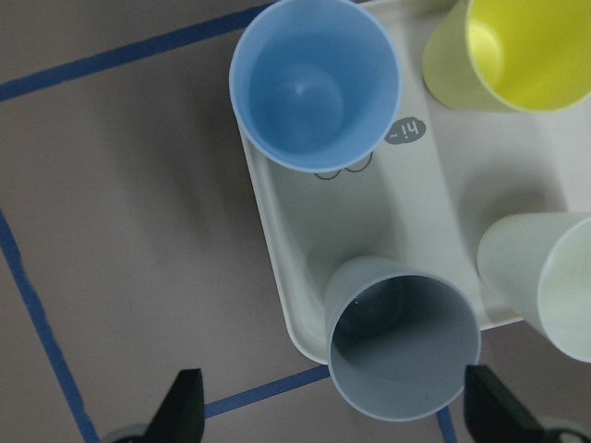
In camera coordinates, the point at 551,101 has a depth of 209 mm.
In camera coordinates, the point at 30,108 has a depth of 258 mm.
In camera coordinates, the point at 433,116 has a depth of 278 mm.
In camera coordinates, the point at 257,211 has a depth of 278 mm.
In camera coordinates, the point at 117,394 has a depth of 288 mm.
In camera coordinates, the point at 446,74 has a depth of 227 mm.
